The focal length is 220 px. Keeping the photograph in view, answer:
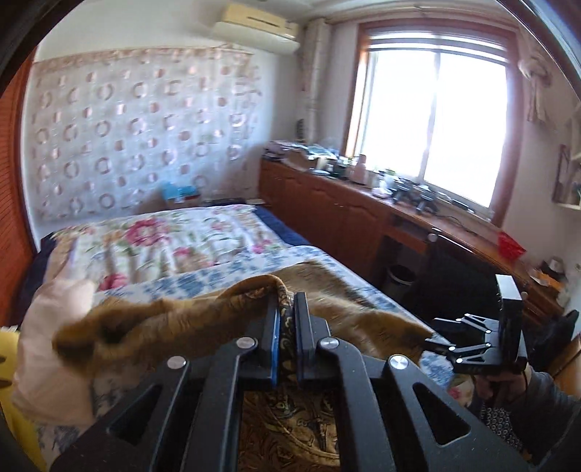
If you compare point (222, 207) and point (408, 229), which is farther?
point (222, 207)

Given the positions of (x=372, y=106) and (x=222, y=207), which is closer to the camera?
(x=222, y=207)

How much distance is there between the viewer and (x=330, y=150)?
75.68 inches

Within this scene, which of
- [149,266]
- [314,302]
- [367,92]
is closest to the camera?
[314,302]

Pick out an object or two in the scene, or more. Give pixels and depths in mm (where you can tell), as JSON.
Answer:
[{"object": "pale pink garment", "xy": [47, 349]}, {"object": "pink-flowered quilt", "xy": [156, 236], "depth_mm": 977}, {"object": "yellow plush toy", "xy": [7, 349]}]

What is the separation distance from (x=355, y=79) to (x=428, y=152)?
0.89 meters

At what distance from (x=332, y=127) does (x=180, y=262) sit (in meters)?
1.75

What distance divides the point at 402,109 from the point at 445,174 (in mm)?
629

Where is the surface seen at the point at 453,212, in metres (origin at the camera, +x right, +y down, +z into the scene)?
(1.101, -0.167, 1.220)

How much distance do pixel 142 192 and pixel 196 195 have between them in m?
0.51

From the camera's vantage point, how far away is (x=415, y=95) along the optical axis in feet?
4.33

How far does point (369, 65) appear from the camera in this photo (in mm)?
1490

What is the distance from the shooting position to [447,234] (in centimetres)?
99.9

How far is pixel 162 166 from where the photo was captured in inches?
64.16

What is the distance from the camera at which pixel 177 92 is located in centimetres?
139.7

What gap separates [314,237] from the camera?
5.956 feet

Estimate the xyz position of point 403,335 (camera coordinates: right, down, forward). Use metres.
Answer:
(0.187, 0.162, 0.310)

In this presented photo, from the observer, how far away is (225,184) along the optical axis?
6.734ft
